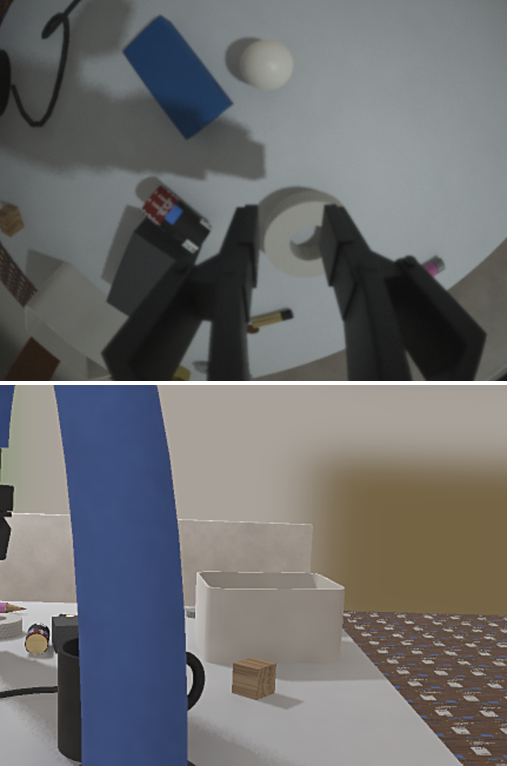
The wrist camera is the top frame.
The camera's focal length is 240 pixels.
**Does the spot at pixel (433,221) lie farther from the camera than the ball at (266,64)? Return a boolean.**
True

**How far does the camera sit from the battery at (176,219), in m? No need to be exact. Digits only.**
0.16

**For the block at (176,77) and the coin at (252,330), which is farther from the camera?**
coin

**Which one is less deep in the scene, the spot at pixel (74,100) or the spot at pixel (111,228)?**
spot at pixel (74,100)

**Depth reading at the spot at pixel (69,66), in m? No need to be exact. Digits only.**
0.14

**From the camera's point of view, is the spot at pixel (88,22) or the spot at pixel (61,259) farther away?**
spot at pixel (61,259)

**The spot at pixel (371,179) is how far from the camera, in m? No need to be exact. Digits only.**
0.16

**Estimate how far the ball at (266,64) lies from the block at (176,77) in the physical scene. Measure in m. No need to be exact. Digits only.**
0.06

